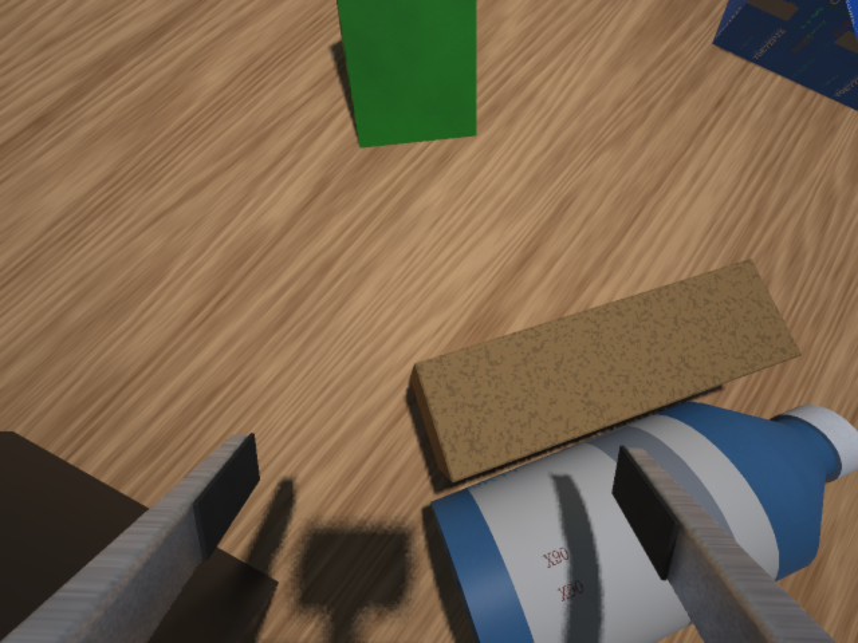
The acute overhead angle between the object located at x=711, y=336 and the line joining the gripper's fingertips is 20 degrees.
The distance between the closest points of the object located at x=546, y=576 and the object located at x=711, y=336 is 4 mm.
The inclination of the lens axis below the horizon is 75 degrees.
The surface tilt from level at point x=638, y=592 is 8 degrees.
